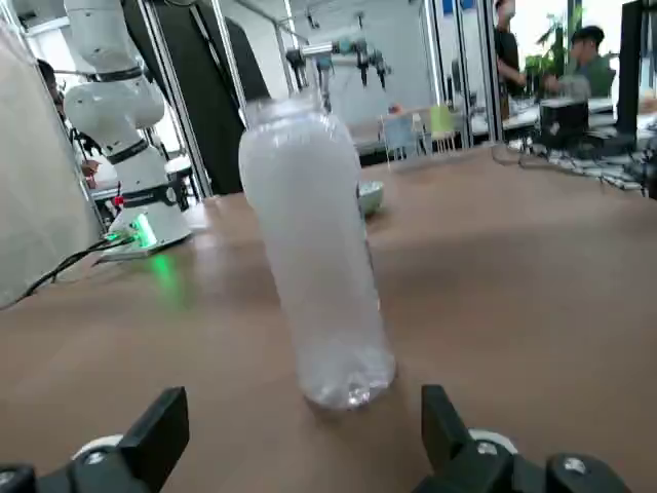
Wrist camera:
What is the distance between the camera and the bottle at (300, 164)?

10.5 inches.

Can the hand, opened 4 inches, get around the bottle at (300, 164)?

Yes.

how big is the bottle at (300, 164) lengthwise

9.4 inches.

